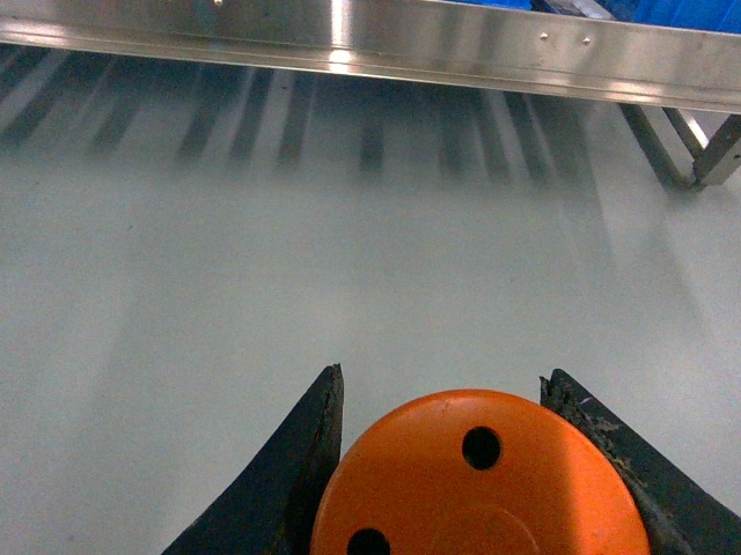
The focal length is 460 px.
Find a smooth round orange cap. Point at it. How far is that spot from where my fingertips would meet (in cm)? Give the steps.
Where the fingertips would meet: at (417, 392), depth ~ 10.1 cm
Smooth round orange cap: at (471, 471), depth ~ 6.4 cm
Forward = object depth - fingertip depth = 6.4 - 10.1 = -3.7 cm
Right of the fingertips ~ 0.4 cm
Down from the fingertips ~ 0.3 cm
Straight-line distance = sqrt(forward**2 + right**2 + down**2) = sqrt((-3.7)**2 + 0.4**2 + 0.3**2) = 3.7 cm
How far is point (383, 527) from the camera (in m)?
0.06
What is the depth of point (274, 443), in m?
0.07
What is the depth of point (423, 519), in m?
0.06
